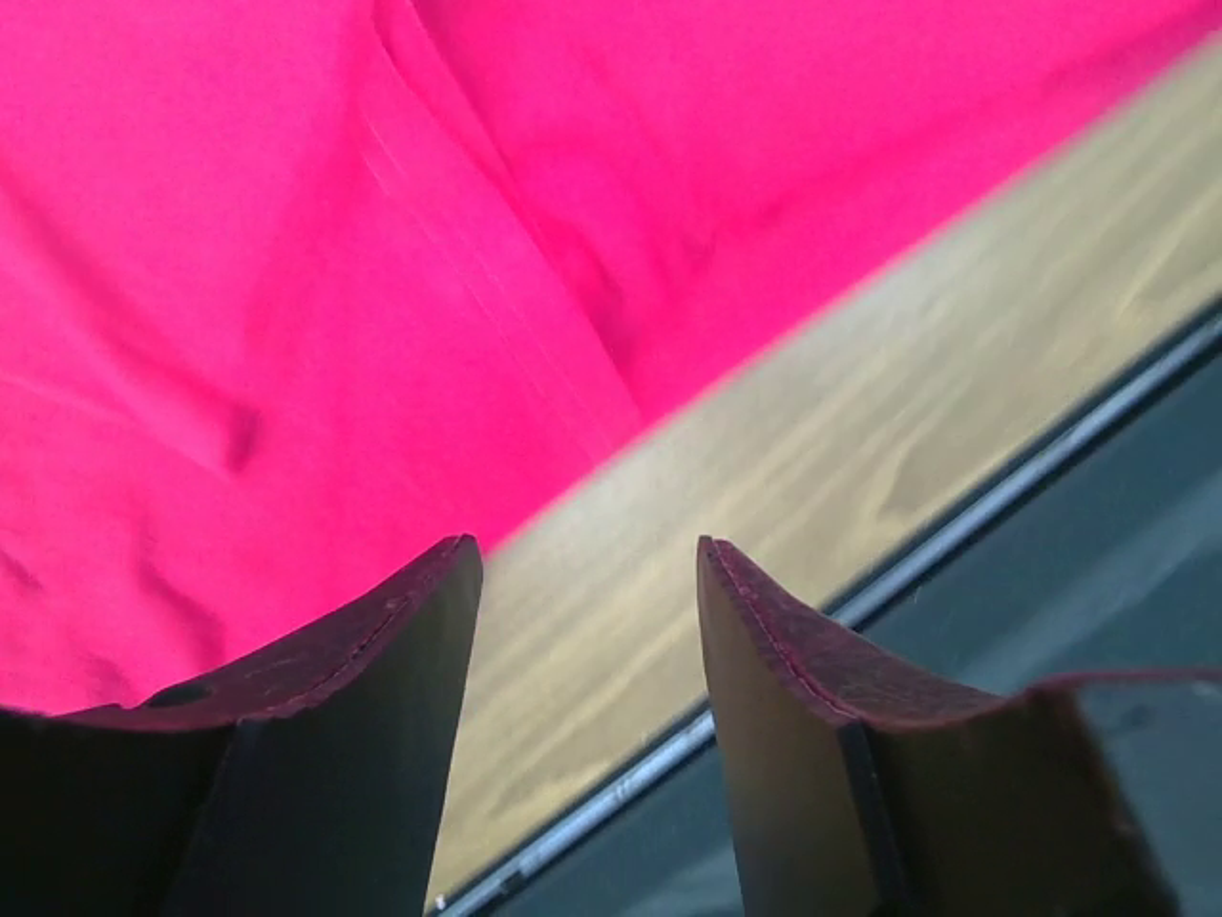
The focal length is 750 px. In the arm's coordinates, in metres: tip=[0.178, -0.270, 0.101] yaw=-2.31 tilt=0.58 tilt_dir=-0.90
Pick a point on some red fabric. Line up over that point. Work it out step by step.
Red fabric: at (358, 268)
Where the gripper would land: (567, 430)
Offset right in the image ≈ -0.056 m
Offset up in the image ≈ 0.051 m
Image right, in the arm's axes = (cos(yaw), sin(yaw)) = (cos(-2.31), sin(-2.31)) = (-0.674, -0.739)
Image up, in the arm's axes = (-sin(yaw), cos(yaw)) = (0.739, -0.674)
Move = offset right * image right + offset up * image up = -0.056 * (-0.674, -0.739) + 0.051 * (0.739, -0.674) = (0.075, 0.007) m
New position = tip + move = (0.178, -0.270) + (0.075, 0.007) = (0.253, -0.263) m
Length of the move = sqrt(0.075^2 + 0.007^2) = 0.075 m
Lined up to begin with (within 0.02 m)? 0.075 >= 0.02, so no
